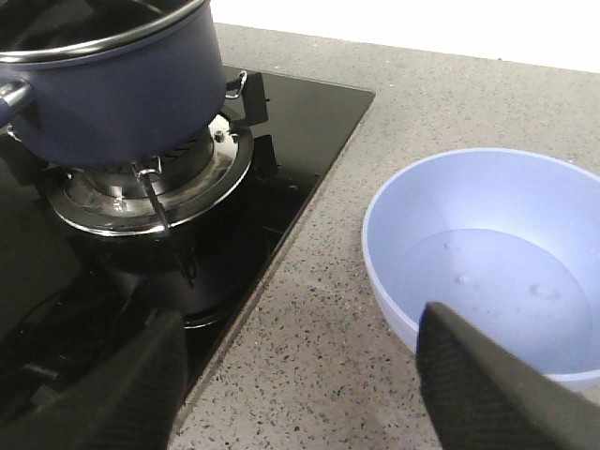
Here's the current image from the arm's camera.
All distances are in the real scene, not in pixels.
1. Pixel (381, 164) is how far from pixel (440, 308)?
Approximately 29.6 centimetres.
2. What depth does the camera see pixel (343, 268) at?
Approximately 32.2 centimetres.
3. Depth of pixel (381, 164) from the viewer?
Approximately 39.6 centimetres.
4. Please report the distance between the lens and pixel (486, 152).
Approximately 29.0 centimetres.
5. Estimate depth: pixel (440, 308).
Approximately 10.9 centimetres.
6. I'd like to know which is nearer the camera: pixel (194, 232) or pixel (586, 124).
Pixel (194, 232).
7. Report the depth value at pixel (122, 408).
Approximately 7.6 centimetres.
8. Now find how far pixel (343, 268) is from pixel (194, 232).
Approximately 11.8 centimetres.
